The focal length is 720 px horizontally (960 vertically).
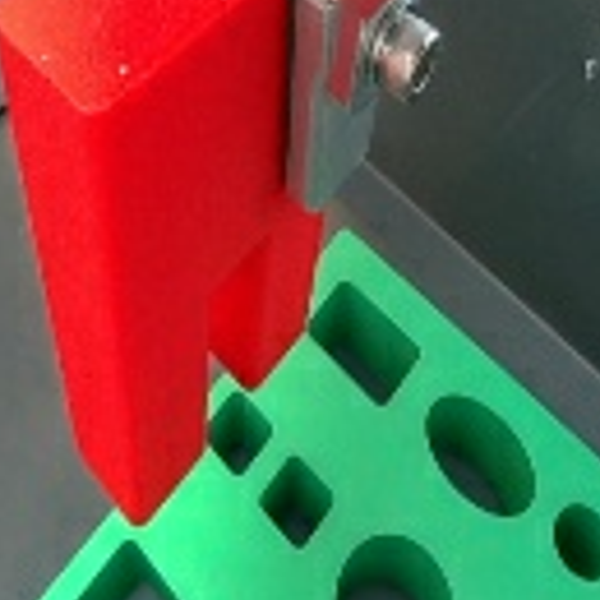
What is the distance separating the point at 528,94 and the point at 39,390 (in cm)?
30.5

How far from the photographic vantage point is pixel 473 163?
443 mm

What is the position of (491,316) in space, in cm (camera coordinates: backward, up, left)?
(-44.6, -0.7, -11.4)

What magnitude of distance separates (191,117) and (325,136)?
1.15 inches

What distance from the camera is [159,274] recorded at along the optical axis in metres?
0.129

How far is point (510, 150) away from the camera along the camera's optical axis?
1.393 ft

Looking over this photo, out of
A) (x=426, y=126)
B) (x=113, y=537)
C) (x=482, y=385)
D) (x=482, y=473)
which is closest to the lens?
(x=113, y=537)

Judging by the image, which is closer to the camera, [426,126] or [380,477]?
[380,477]

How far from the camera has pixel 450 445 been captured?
0.397 metres

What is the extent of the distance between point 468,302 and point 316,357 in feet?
0.400

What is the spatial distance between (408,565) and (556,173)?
18.2 centimetres

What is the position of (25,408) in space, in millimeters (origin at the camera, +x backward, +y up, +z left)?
(-408, -47, 160)

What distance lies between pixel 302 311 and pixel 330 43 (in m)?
0.076

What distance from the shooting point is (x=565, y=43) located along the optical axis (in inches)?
15.11

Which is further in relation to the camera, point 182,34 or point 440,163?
point 440,163

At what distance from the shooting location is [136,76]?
4.11 inches

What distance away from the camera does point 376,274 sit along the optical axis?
39.7cm

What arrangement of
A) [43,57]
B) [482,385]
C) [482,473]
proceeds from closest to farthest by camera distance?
[43,57]
[482,385]
[482,473]

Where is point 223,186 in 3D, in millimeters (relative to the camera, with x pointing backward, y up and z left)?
(-132, 16, 14)

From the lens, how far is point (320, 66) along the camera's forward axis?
0.399ft

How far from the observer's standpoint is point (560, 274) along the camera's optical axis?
0.432 m

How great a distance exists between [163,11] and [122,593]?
0.951ft

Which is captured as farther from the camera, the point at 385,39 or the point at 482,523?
the point at 482,523
